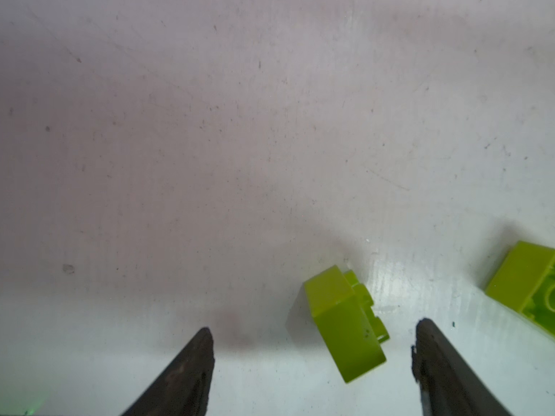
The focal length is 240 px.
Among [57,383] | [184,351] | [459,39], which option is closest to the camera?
[184,351]

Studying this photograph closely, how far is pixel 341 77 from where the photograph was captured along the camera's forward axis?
0.111 m

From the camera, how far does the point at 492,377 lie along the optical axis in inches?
4.96

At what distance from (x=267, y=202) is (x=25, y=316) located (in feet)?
0.422

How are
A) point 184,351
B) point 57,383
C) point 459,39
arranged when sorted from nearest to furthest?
point 184,351
point 459,39
point 57,383

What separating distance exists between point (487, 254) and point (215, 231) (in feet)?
0.457

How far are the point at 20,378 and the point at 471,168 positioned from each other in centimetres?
24.4

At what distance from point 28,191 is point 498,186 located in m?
0.226

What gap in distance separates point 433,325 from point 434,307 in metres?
0.046

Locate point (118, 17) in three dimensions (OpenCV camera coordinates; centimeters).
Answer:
(-7.0, -7.8, 11.1)

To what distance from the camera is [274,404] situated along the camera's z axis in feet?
0.426

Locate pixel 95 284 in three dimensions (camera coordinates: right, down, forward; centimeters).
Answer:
(-8.8, 3.4, 12.4)

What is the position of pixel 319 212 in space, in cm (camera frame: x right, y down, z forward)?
(2.1, 0.2, 11.7)

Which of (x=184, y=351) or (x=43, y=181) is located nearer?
(x=184, y=351)

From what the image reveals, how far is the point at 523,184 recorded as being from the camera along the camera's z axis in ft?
0.375

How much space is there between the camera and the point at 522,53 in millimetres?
108

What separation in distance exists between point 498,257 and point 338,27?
0.441ft

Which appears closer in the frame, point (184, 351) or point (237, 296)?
point (184, 351)

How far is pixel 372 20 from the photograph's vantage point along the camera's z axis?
108mm

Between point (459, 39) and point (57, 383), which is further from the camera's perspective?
point (57, 383)

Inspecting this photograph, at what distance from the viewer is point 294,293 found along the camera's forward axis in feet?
0.401

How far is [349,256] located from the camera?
0.119 meters

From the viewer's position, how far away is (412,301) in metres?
0.121
